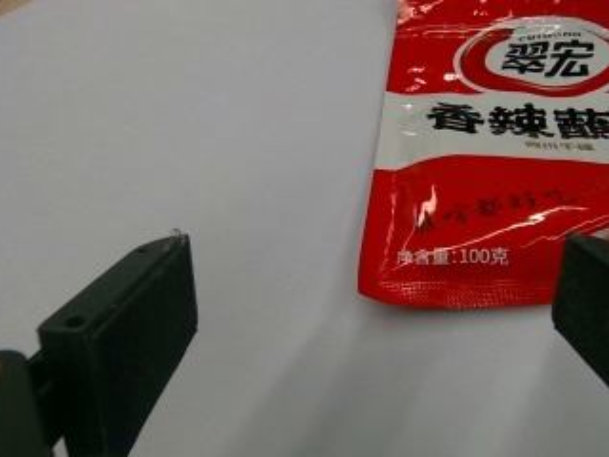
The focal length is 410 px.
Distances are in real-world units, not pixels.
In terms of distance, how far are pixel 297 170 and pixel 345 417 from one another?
0.360 feet

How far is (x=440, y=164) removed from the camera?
0.166m

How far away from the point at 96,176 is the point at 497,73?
21.0cm

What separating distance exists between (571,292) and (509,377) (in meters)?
0.057

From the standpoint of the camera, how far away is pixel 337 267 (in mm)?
162

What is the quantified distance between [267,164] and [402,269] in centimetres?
8.9

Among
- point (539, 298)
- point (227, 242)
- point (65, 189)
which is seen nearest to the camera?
point (539, 298)

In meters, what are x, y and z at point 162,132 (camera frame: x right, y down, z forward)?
(-0.075, -0.051, 0.224)

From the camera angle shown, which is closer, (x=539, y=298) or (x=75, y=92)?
(x=539, y=298)

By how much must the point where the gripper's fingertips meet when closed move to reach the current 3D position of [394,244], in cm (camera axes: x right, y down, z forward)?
(1.6, -0.2, 3.6)

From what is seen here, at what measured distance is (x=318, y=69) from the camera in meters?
0.238

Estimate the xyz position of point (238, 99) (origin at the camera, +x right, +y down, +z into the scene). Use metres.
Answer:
(-0.036, -0.071, 0.232)

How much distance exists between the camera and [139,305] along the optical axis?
2.92 inches

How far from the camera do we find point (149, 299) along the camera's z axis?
0.254 feet

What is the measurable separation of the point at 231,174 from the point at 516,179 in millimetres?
124

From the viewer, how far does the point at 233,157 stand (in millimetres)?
206

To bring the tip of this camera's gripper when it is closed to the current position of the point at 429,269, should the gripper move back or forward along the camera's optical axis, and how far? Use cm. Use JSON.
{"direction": "forward", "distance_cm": 2.8}

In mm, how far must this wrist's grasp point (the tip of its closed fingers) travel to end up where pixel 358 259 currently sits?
50

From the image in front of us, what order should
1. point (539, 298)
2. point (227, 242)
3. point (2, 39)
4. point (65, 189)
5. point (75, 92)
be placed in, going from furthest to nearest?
point (2, 39)
point (75, 92)
point (65, 189)
point (227, 242)
point (539, 298)

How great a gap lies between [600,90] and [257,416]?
207 millimetres

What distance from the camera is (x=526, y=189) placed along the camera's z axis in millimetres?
145

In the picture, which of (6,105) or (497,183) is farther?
(6,105)

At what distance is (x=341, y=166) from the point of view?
0.629ft

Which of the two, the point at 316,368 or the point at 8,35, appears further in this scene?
the point at 8,35

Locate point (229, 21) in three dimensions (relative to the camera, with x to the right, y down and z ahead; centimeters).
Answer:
(-5.1, -14.0, 28.2)

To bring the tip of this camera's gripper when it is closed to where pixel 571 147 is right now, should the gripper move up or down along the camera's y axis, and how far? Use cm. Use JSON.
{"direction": "up", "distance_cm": 4.1}

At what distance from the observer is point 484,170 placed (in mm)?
157
